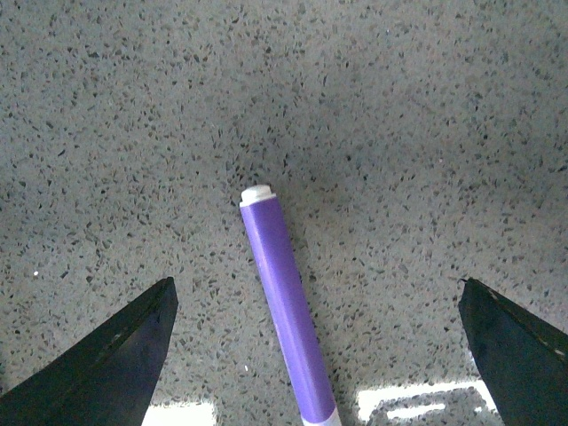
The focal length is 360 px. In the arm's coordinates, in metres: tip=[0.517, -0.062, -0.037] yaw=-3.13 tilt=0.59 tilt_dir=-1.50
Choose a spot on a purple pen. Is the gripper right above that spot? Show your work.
Purple pen: pixel (261, 209)
Where the gripper would land: (307, 276)
Offset right in the image ≈ -0.020 m
Offset up in the image ≈ 0.027 m
Image right, in the arm's axes = (cos(yaw), sin(yaw)) = (cos(-3.13), sin(-3.13)) = (-1.000, -0.012)
Image up, in the arm's axes = (-sin(yaw), cos(yaw)) = (0.012, -1.000)
Move = offset right * image right + offset up * image up = -0.020 * (-1.000, -0.012) + 0.027 * (0.012, -1.000) = (0.020, -0.027) m
Goal = tip + move = (0.517, -0.062) + (0.020, -0.027) = (0.537, -0.089) m
Distance to move = sqrt(0.020^2 + (-0.027)^2) = 0.034 m
Lined up (within 0.02 m)? 0.034 >= 0.02, so no
